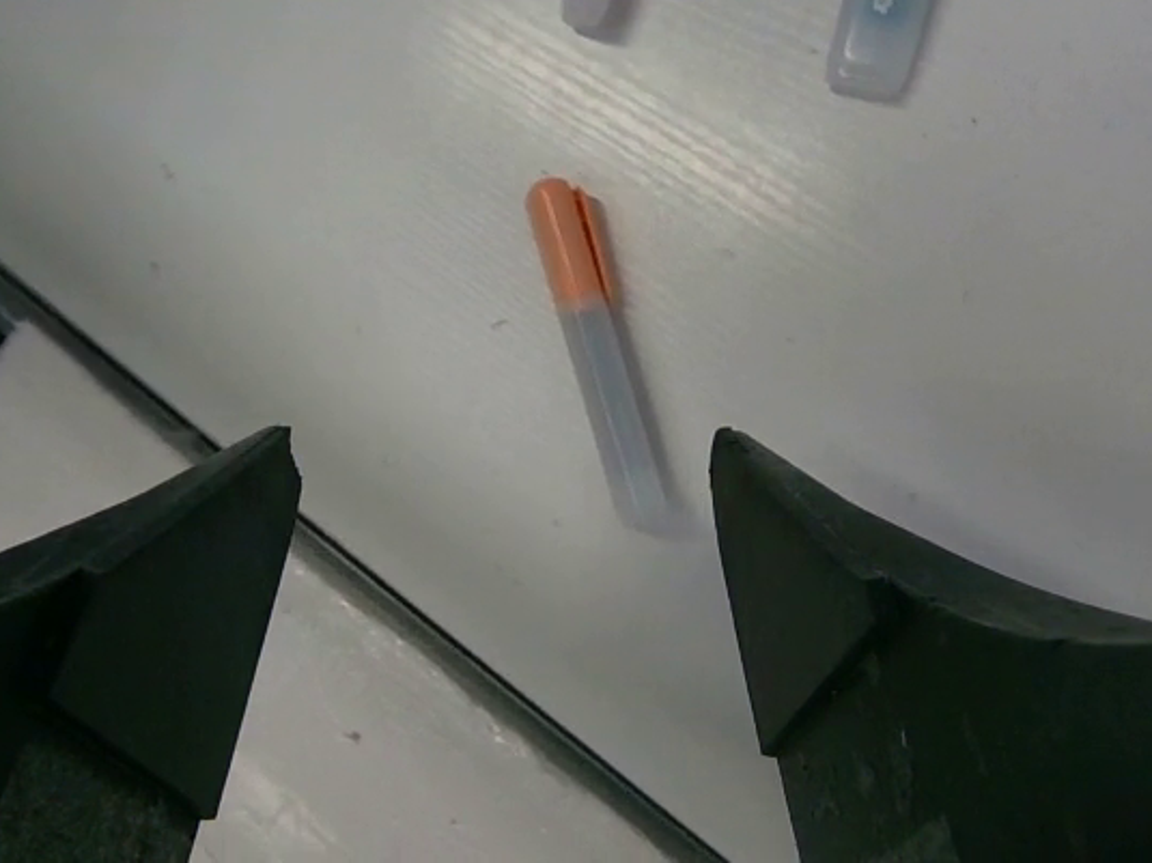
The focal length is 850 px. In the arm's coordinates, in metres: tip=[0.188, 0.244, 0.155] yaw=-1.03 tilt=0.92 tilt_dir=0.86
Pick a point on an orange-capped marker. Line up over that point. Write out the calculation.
Orange-capped marker: pixel (597, 347)
Where the gripper would land: (680, 395)
Error right in the image ≈ -0.023 m
Error up in the image ≈ 0.015 m
Image right, in the arm's axes = (cos(yaw), sin(yaw)) = (cos(-1.03), sin(-1.03)) = (0.515, -0.857)
Image up, in the arm's axes = (-sin(yaw), cos(yaw)) = (0.857, 0.515)
Move = error right * image right + error up * image up = -0.023 * (0.515, -0.857) + 0.015 * (0.857, 0.515) = (0.001, 0.027) m
Target = tip + move = (0.188, 0.244) + (0.001, 0.027) = (0.189, 0.271) m
Distance to move = sqrt(0.001^2 + 0.027^2) = 0.027 m
Already lined up (within 0.02 m)? 0.027 >= 0.02, so no
